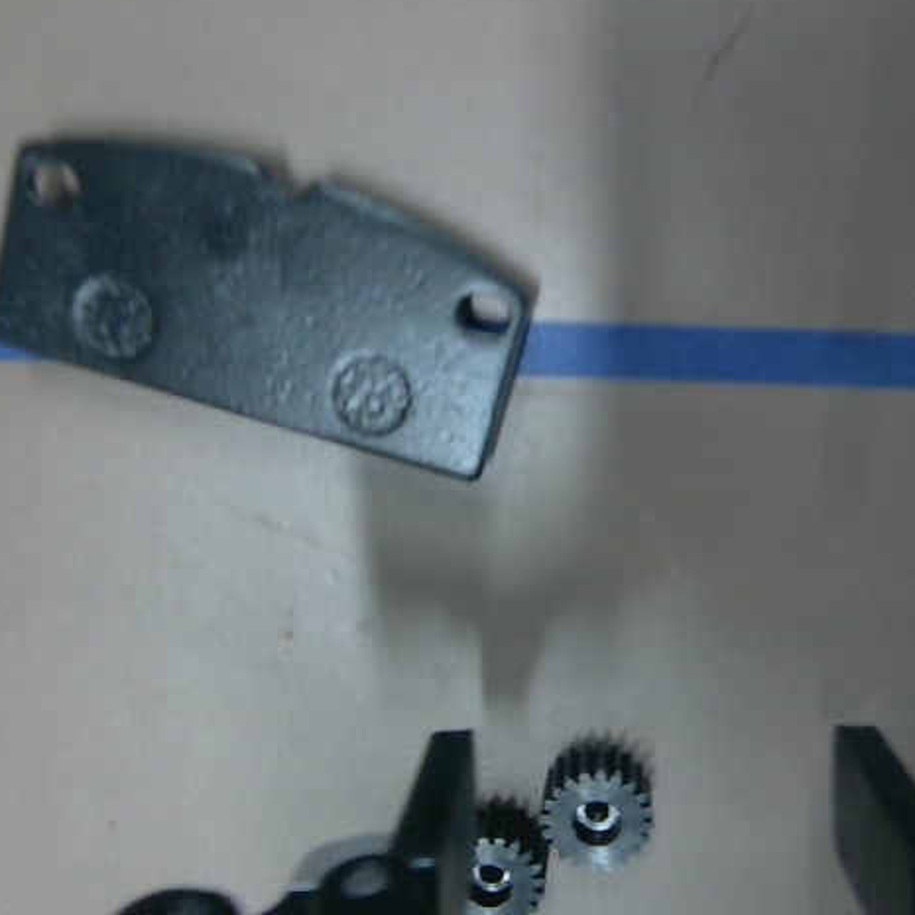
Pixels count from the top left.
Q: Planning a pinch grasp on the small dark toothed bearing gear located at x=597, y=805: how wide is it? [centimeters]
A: 2.1 centimeters.
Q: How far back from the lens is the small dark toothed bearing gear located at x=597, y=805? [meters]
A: 0.179 meters.
